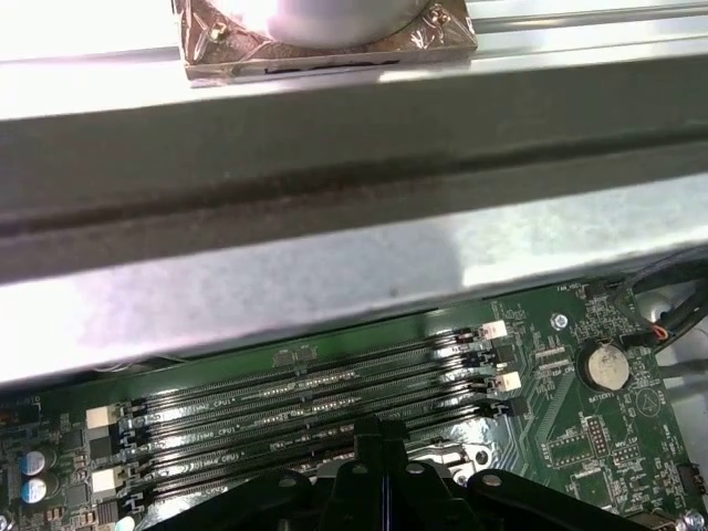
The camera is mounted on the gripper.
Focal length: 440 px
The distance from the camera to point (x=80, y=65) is 21.9 centimeters.
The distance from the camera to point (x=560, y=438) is 18.9 centimeters.
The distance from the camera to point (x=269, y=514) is 9.0 centimeters.
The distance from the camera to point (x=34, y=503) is 15.5 centimeters.
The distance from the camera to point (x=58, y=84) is 21.4 centimeters.
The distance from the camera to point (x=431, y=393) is 18.2 centimeters.
